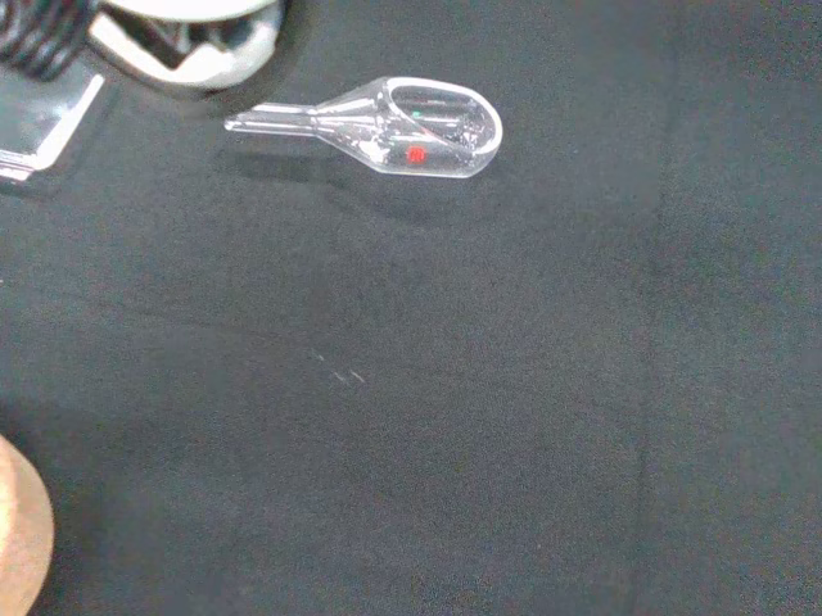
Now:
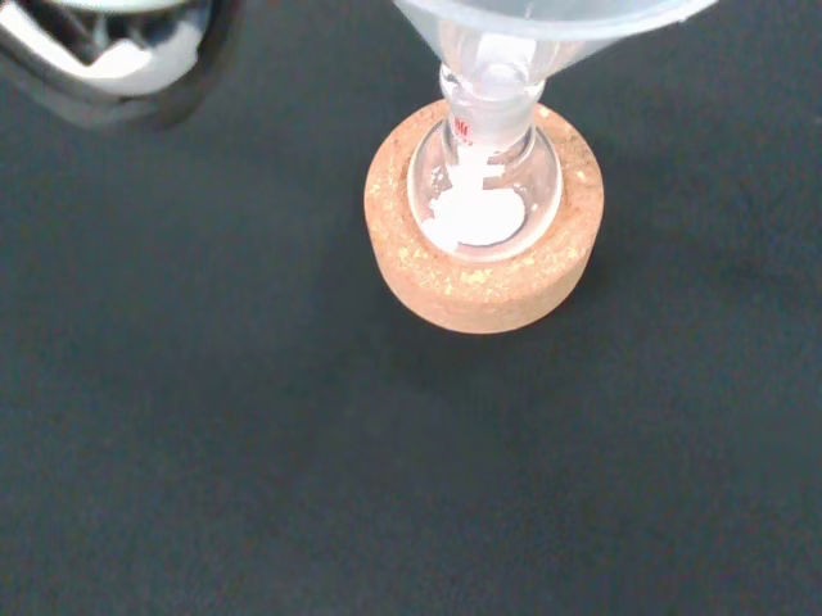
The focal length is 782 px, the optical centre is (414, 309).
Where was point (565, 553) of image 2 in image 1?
out of view
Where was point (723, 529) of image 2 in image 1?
out of view
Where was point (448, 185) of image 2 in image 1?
out of view
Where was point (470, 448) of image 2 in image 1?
out of view
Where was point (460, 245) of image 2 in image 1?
out of view
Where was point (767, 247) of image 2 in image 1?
[262, 515]
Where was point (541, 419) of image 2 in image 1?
out of view
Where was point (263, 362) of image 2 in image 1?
out of view
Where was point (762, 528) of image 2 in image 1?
out of view
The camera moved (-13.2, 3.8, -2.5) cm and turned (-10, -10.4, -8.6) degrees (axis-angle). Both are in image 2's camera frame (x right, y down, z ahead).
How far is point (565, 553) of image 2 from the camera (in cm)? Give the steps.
Match in image 1: out of view, so can't triangulate
Depth by eye ≈ 24.7 cm
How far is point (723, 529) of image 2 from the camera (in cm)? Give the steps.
Match in image 1: out of view, so can't triangulate
Depth by eye ≈ 24.7 cm
